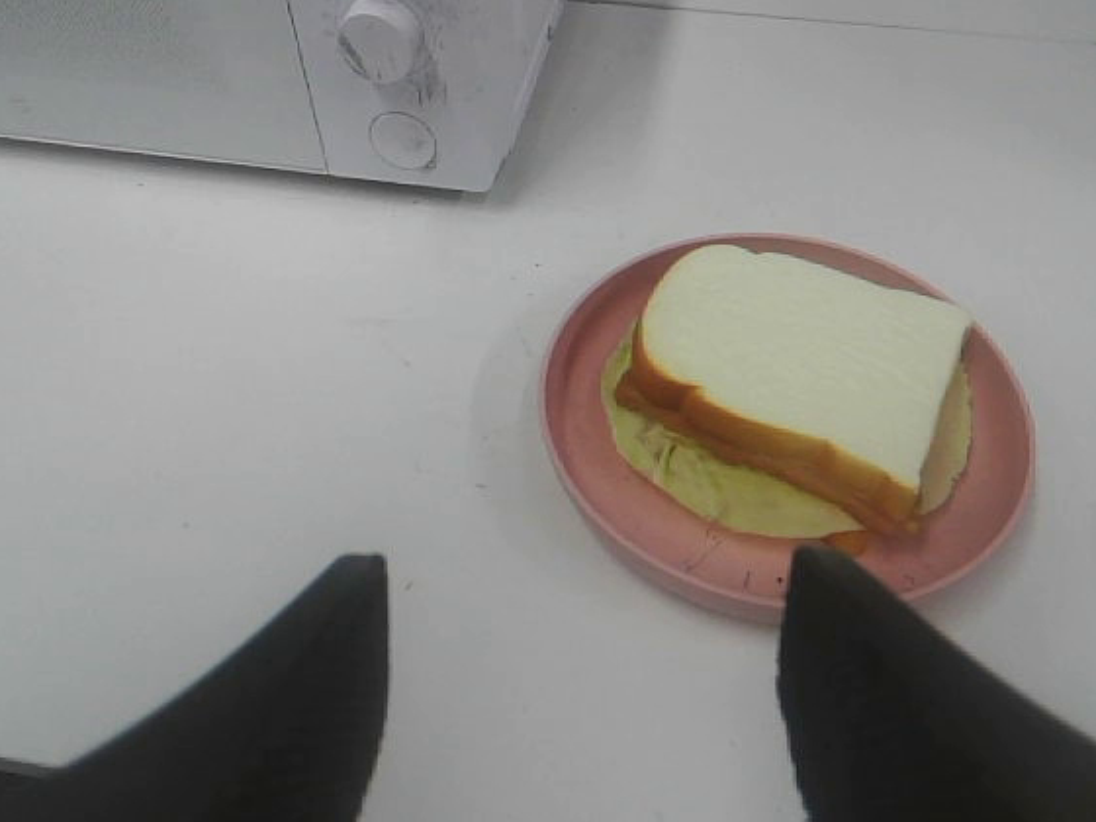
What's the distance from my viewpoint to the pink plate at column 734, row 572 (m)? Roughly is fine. It's 0.38 m away.
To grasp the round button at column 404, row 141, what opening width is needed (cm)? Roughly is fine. 4 cm, roughly.
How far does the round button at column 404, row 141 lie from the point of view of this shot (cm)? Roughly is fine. 51 cm from the camera.
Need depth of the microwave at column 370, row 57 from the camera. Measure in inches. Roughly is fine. It's about 18 in away.
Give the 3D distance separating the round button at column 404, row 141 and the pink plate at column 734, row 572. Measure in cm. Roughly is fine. That's roughly 28 cm.
